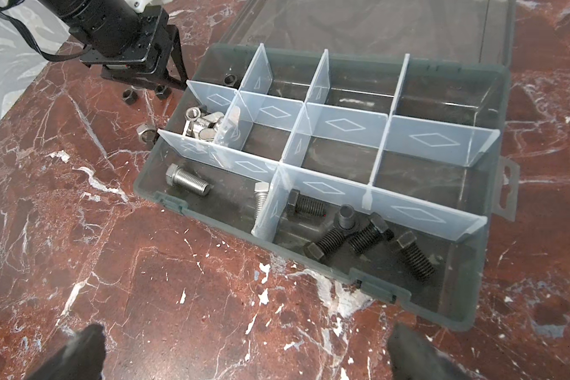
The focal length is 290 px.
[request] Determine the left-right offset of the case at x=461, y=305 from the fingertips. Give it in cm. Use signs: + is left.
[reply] -14.5
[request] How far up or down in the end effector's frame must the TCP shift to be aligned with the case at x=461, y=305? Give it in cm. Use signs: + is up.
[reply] -6.9
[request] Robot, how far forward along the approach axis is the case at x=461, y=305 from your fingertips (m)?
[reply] 0.069
